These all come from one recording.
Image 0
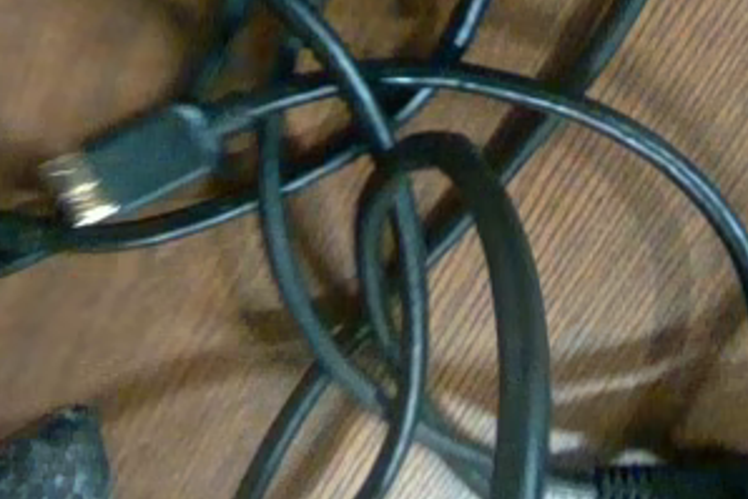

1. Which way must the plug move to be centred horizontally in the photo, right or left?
Right.
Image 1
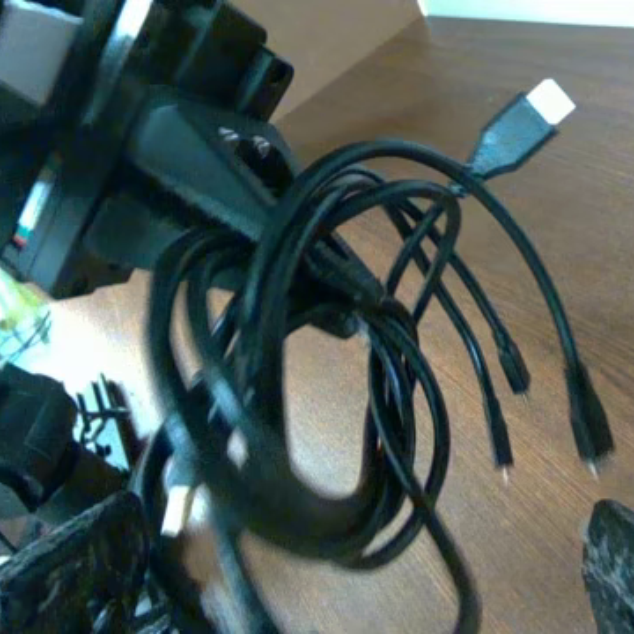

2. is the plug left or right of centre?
Right.
